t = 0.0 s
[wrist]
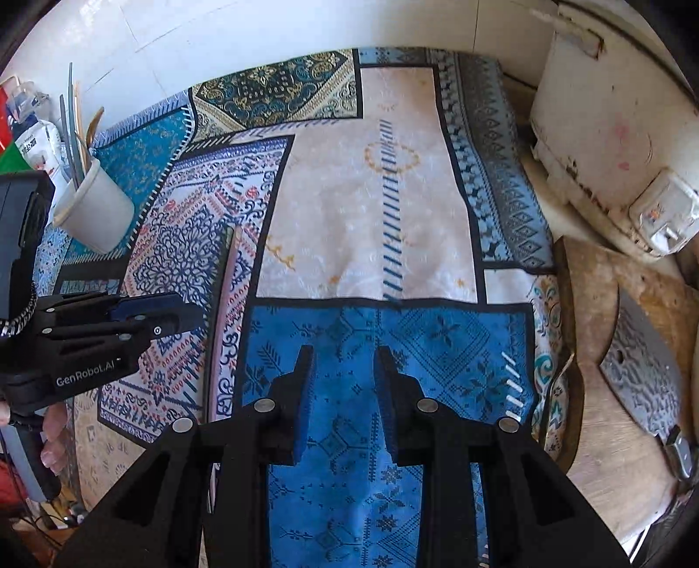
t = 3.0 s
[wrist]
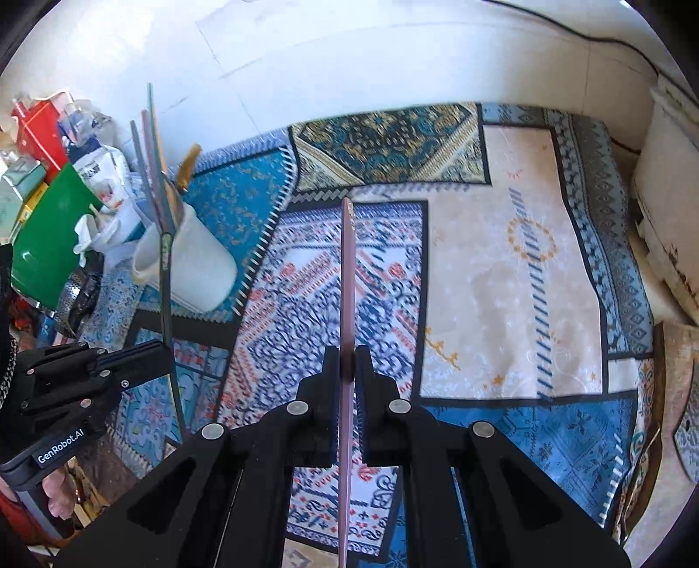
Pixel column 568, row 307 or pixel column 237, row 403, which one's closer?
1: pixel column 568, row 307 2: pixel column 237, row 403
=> 1
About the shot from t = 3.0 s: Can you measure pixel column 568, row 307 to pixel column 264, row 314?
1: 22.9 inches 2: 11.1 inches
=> 2
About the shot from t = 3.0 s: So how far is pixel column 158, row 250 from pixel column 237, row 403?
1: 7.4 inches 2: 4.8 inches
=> 1
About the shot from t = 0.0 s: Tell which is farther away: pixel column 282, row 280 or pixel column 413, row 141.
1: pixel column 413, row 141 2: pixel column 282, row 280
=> 1
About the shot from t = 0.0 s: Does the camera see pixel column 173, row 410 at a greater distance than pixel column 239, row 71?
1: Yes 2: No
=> 2
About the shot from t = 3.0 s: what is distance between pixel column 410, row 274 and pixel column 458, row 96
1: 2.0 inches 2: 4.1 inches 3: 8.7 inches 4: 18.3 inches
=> 3
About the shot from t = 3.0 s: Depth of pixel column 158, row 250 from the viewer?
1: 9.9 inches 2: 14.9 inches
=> 1
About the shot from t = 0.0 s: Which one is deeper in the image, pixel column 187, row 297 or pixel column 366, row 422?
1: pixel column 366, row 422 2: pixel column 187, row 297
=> 2
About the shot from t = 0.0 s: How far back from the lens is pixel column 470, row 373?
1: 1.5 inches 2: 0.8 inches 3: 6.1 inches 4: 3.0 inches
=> 3
